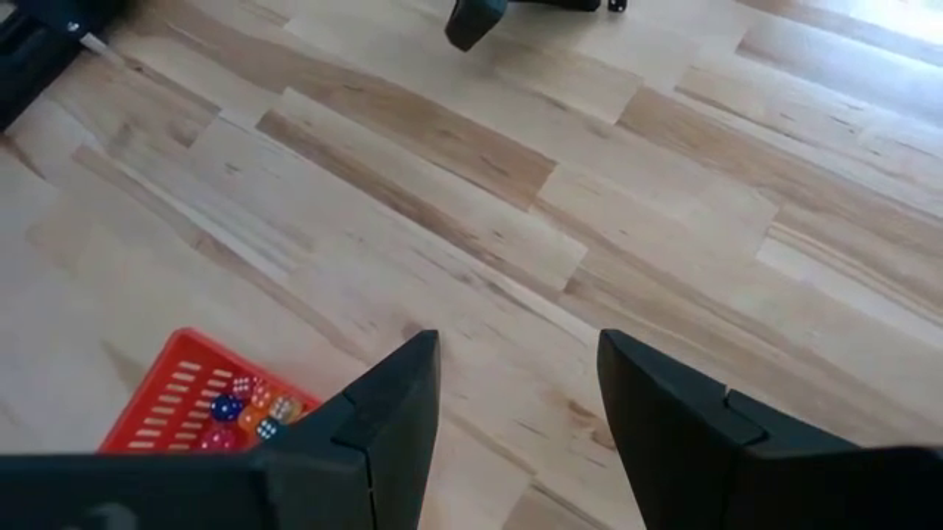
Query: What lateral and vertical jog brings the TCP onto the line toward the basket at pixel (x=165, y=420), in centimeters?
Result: 20.0 cm to the left and 13.1 cm down
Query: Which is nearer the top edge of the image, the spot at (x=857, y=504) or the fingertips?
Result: the fingertips
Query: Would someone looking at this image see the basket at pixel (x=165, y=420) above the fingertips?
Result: no
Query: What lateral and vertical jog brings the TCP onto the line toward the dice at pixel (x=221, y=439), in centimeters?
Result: 17.4 cm to the left and 15.0 cm down
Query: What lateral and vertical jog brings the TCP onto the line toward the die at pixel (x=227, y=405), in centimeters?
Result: 17.2 cm to the left and 13.3 cm down
